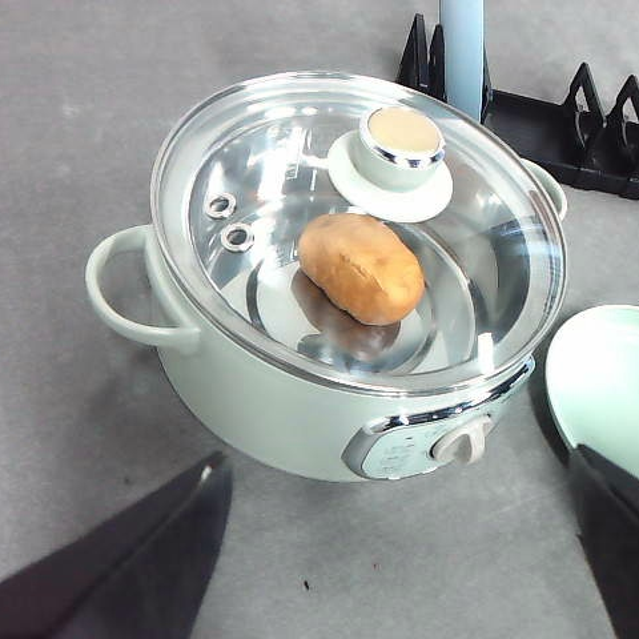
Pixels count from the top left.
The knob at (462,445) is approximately 1.3 inches in width.
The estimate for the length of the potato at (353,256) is 3.5 inches.
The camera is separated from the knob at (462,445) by 13.3 inches.
